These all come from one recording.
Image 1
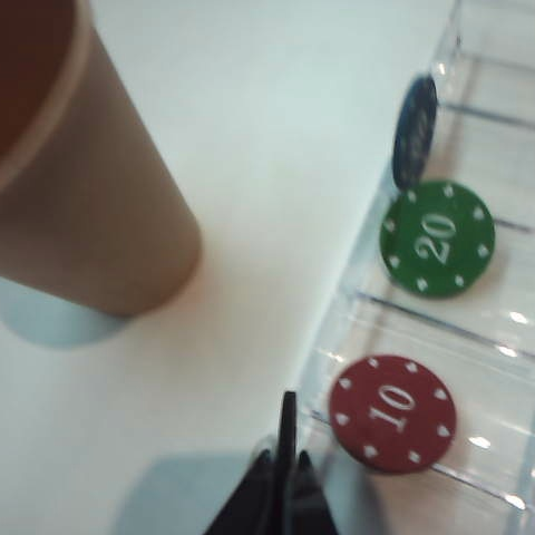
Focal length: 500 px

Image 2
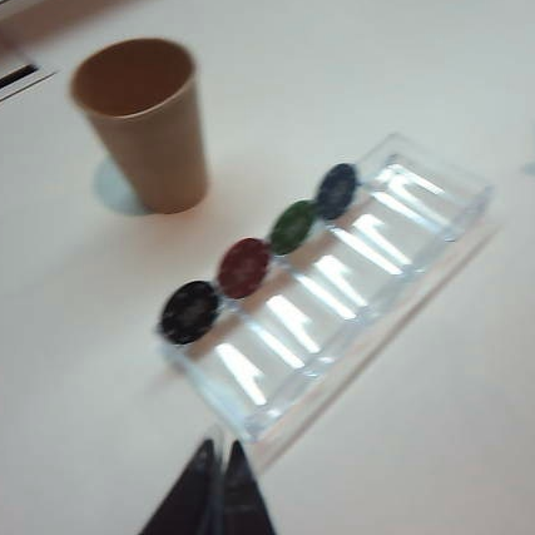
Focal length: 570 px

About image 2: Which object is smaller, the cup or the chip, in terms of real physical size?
the chip
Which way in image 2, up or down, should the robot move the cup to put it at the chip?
down
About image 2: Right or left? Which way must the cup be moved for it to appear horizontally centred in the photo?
right
